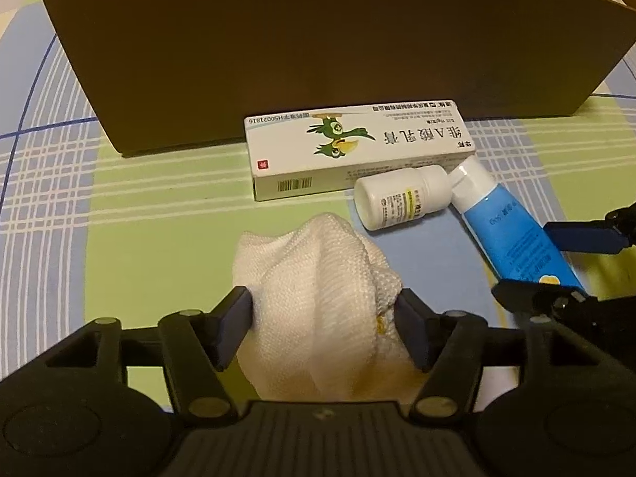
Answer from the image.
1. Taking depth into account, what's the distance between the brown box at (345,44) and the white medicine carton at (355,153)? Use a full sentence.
The distance from the brown box at (345,44) to the white medicine carton at (355,153) is 6 centimetres.
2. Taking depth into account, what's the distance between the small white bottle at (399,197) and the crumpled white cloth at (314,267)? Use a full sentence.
The distance from the small white bottle at (399,197) to the crumpled white cloth at (314,267) is 7 centimetres.
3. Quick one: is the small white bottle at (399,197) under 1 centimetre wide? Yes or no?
no
